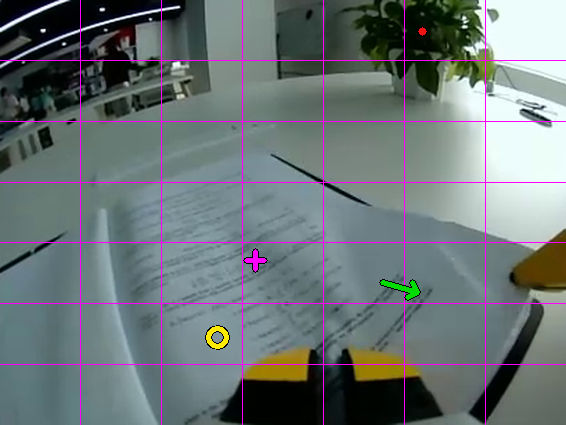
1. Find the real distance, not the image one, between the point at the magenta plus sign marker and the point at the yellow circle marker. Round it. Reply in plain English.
Straight line: 6 cm.
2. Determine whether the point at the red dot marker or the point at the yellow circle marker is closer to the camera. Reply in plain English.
It looks like the point at the yellow circle marker is nearer.
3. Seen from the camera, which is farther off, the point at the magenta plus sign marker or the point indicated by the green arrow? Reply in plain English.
I'd go with the point at the magenta plus sign marker.
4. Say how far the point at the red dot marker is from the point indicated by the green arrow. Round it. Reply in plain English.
I'd say 63 cm.
